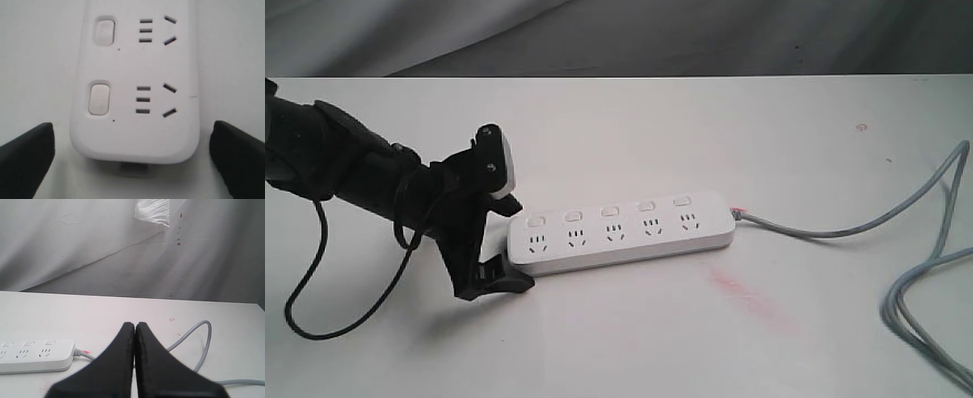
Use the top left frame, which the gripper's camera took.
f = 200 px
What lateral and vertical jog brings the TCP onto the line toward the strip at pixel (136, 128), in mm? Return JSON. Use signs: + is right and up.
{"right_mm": 1, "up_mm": 14}
